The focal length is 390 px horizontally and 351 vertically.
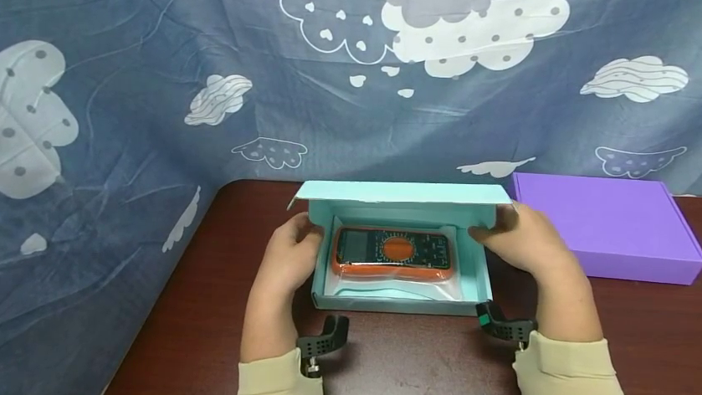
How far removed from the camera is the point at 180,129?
557 mm

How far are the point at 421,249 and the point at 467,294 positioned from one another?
0.09 meters

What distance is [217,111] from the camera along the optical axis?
1.864 feet

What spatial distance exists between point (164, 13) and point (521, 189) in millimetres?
555

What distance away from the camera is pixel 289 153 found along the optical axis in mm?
690

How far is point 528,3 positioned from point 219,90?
418 millimetres

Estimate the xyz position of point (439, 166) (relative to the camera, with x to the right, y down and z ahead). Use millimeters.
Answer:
(149, -58, 639)

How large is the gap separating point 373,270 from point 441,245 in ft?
0.36

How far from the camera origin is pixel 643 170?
0.59 meters

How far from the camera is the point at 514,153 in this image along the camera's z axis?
2.097 feet

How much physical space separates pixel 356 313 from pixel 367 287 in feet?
0.14

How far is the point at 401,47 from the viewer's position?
453mm

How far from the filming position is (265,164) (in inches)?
28.44

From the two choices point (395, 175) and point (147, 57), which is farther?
point (395, 175)

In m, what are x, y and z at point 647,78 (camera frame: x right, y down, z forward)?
(0.412, -0.183, 0.511)

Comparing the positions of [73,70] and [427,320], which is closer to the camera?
[73,70]

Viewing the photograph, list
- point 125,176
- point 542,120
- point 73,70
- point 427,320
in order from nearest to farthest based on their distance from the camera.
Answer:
point 73,70, point 125,176, point 427,320, point 542,120

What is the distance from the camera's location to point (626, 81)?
1.727 ft

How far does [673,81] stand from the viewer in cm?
49.4

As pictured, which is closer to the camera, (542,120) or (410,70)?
(410,70)

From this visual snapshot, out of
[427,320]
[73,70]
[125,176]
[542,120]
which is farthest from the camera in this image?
[542,120]

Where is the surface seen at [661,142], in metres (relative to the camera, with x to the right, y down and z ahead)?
(0.459, -0.090, 0.548)

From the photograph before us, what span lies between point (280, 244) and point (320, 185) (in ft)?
0.29
